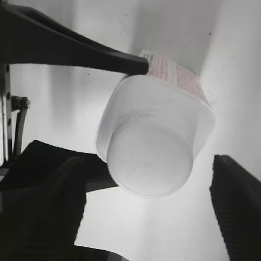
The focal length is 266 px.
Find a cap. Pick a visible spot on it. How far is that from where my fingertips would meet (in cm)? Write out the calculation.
Where the fingertips would meet: pixel (149, 176), depth ≈ 12.1 cm
Cap: pixel (151, 155), depth ≈ 11.6 cm
Forward = object depth − fingertip depth = 11.6 − 12.1 = -0.5 cm
Right of the fingertips ≈ 0.1 cm
Down from the fingertips ≈ -1.0 cm
Total distance = √(forward² + right² + down²) = √((-0.5)² + 0.1² + (-1.0)²) = 1.1 cm
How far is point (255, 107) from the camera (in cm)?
22.9
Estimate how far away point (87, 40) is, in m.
0.127
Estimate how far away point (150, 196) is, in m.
0.125
